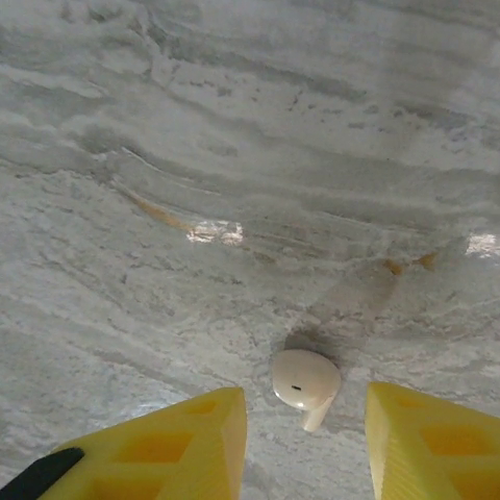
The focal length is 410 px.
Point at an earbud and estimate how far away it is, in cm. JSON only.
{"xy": [305, 379], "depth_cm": 10.8}
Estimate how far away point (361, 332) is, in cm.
10.8
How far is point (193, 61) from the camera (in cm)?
8.1
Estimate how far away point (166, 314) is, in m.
0.115
